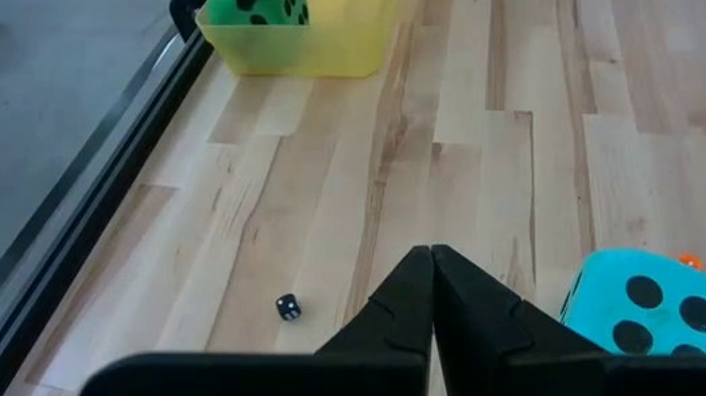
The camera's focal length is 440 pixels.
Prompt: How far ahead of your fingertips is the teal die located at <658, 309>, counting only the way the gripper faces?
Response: roughly 8.2 centimeters

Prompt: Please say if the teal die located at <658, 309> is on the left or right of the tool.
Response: right

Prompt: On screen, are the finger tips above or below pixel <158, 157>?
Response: below

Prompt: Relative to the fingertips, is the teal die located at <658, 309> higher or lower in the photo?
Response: lower

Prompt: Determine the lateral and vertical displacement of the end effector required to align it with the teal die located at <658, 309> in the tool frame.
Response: 12.0 centimeters right, then 7.4 centimeters down

